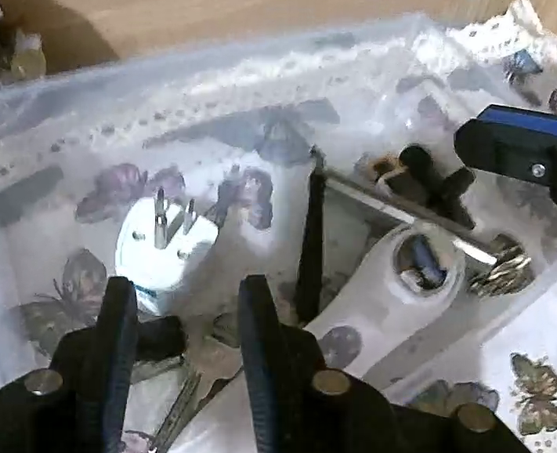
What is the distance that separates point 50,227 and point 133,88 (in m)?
0.08

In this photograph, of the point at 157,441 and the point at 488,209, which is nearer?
the point at 157,441

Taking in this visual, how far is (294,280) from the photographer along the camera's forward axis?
0.22 metres

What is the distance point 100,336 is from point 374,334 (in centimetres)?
12.0

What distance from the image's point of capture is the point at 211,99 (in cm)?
27.9

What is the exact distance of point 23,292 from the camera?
187 millimetres

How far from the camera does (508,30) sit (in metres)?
0.39

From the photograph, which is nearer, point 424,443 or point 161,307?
point 424,443

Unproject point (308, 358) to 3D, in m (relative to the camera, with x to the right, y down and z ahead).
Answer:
(0.006, 0.026, 0.091)

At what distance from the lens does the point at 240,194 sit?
24.8 centimetres

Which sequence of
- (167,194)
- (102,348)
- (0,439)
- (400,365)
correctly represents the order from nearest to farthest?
(0,439)
(102,348)
(400,365)
(167,194)

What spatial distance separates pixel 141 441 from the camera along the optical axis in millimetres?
164

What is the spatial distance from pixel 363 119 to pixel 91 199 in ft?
0.59

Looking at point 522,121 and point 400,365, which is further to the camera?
point 400,365

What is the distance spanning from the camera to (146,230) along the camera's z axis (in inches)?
7.29

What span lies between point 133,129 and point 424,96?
210 mm

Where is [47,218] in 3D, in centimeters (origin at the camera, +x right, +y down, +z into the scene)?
(-11.1, -0.2, 21.3)

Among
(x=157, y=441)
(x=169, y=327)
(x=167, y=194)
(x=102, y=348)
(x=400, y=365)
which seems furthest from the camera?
(x=167, y=194)

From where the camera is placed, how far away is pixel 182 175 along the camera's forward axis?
0.25 m

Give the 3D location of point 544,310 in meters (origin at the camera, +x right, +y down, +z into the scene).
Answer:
(0.152, 0.050, 0.241)

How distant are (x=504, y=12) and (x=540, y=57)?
0.190ft

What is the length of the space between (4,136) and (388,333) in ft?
0.59

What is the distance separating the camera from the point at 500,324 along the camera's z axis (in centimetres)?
23.0
